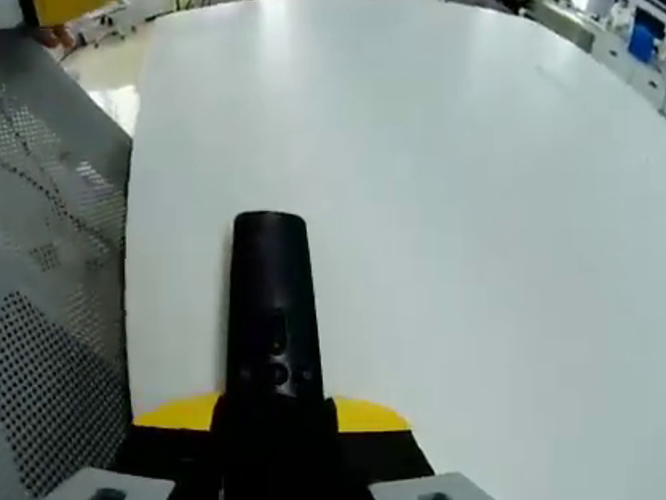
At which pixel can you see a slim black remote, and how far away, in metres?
[272, 304], 0.125 metres

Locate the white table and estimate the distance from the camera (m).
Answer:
[476,176], 0.222 m

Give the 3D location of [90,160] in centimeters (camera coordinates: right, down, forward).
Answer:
(-16.2, -6.0, 17.9)

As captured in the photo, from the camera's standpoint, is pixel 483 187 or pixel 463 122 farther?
pixel 463 122

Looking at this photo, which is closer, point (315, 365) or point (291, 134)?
point (315, 365)

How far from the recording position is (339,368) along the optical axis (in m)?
0.138

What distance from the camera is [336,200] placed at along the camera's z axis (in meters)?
0.196

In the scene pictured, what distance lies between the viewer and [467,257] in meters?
0.178

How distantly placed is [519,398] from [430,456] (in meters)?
0.052

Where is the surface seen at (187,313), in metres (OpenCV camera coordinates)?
(-0.067, 0.031, 0.144)

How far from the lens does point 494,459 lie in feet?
0.376

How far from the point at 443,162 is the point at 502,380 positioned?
0.153 metres

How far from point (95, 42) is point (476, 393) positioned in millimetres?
4190

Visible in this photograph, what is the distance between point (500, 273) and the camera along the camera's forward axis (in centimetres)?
17.3

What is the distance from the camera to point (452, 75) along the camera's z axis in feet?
1.092

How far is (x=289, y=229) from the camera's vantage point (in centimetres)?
14.9

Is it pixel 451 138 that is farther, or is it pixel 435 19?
pixel 435 19

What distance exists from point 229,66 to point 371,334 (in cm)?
31.6

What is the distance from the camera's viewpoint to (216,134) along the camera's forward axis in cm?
23.1
